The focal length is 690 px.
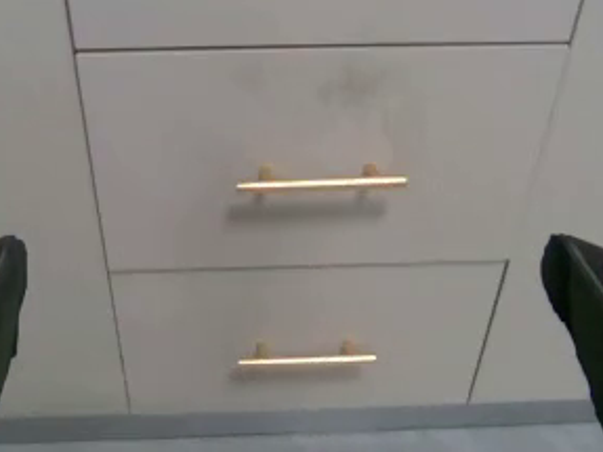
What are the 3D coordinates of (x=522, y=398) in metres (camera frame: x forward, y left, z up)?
(0.899, -0.282, -0.223)

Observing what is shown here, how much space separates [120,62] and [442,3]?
265mm

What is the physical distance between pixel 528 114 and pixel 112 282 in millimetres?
436

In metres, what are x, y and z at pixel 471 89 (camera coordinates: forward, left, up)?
(0.624, -0.147, 0.119)

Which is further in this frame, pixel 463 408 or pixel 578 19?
pixel 463 408

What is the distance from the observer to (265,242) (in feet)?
2.27

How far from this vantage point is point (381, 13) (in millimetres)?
574

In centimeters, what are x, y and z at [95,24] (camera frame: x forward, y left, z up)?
(54.4, 16.5, 16.1)

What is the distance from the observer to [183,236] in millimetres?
677

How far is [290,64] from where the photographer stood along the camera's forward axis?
23.15 inches

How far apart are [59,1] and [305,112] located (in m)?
0.22

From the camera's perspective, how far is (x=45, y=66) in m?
0.56

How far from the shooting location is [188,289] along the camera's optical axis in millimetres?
719

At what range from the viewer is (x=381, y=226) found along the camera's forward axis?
70.0 centimetres

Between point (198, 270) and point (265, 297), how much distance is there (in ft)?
0.27

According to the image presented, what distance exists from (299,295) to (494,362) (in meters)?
0.28

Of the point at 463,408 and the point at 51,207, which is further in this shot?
the point at 463,408

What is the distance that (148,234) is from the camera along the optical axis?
2.200ft

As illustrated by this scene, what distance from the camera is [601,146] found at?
0.68m

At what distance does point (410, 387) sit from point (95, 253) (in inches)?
16.89
